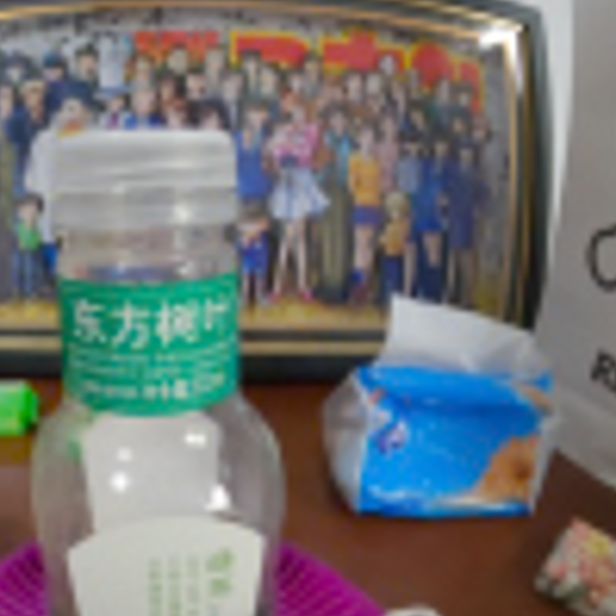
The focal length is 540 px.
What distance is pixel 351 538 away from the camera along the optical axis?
0.954 ft

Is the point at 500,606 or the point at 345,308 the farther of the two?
the point at 345,308

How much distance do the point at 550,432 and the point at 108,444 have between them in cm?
30.2

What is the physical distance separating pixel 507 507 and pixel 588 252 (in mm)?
181

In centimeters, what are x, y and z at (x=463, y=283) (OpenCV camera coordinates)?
(14.1, -2.3, 47.4)

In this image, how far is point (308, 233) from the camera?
16.83 inches

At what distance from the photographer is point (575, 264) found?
360 millimetres

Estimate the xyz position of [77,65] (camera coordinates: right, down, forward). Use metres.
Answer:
(-0.168, -0.193, 0.367)

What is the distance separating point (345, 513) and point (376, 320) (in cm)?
18.8

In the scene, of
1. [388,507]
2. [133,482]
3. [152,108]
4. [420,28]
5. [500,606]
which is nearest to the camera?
[133,482]

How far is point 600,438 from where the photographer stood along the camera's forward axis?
35.2 cm

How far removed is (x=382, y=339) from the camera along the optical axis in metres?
0.457

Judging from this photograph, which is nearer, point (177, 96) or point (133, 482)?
point (133, 482)

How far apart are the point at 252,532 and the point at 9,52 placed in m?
0.417

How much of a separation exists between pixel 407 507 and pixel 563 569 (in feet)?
0.346

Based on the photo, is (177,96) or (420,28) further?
(420,28)

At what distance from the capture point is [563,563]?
0.834 ft

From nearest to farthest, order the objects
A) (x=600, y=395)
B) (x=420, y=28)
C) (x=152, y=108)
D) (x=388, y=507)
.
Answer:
(x=388, y=507) < (x=600, y=395) < (x=152, y=108) < (x=420, y=28)

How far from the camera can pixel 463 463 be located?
31.4cm

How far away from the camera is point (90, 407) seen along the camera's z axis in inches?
3.88

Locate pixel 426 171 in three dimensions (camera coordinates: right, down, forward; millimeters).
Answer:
(104, -114, 445)

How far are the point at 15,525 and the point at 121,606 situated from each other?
20.9cm

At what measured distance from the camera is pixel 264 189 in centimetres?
41.3
